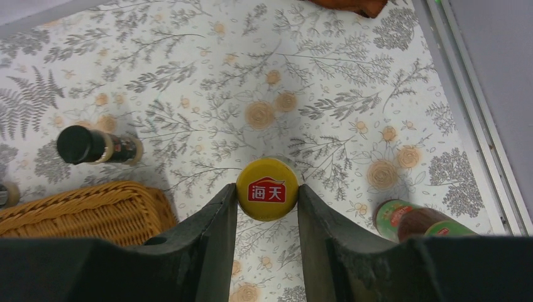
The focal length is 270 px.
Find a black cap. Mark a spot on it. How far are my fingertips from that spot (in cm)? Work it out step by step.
Where the fingertips would meet: at (267, 187), depth ≈ 14.9 cm
Black cap: at (80, 141), depth ≈ 28.1 cm
Ahead = object depth - fingertip depth = 28.1 - 14.9 = 13.2 cm
Right of the fingertips ≈ -19.6 cm
Down from the fingertips ≈ -3.1 cm
Distance = sqrt(ahead^2 + right^2 + down^2) = sqrt(13.2^2 + (-19.6)^2 + (-3.1)^2) = 23.8 cm
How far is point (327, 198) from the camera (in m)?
0.362
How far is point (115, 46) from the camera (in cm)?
39.7
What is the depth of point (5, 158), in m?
0.399
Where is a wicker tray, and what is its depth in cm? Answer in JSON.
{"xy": [119, 212], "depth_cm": 37.1}
